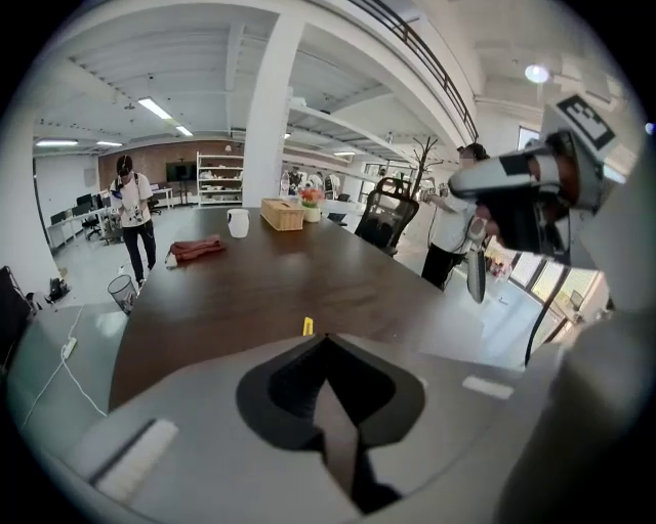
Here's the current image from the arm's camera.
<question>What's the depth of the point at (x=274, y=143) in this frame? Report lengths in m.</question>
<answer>I'd estimate 0.86 meters.</answer>
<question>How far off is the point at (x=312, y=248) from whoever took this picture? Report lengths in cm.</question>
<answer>The point at (x=312, y=248) sits about 54 centimeters away.</answer>
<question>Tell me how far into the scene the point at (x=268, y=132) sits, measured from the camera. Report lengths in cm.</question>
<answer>Close to 80 centimeters.</answer>
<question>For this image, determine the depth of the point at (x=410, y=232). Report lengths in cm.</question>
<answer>The depth is 464 centimeters.</answer>
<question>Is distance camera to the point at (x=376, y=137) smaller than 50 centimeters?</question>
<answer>Nope.</answer>
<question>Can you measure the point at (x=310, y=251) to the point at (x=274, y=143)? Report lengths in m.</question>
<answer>The distance is about 0.89 meters.</answer>
